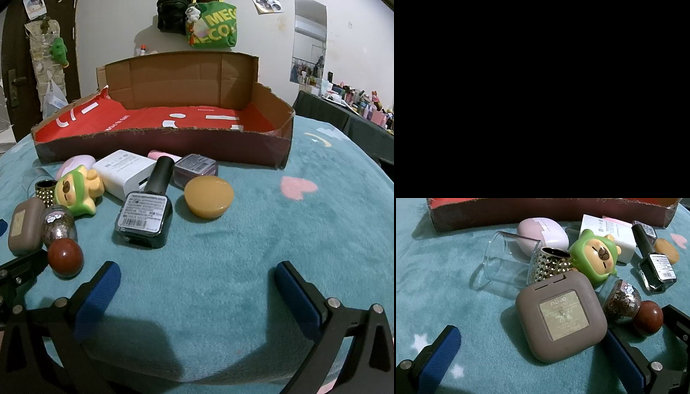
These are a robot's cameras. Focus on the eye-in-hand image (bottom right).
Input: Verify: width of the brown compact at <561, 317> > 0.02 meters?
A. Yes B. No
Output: A
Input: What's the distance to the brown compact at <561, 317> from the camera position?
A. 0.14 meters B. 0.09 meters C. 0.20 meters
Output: B
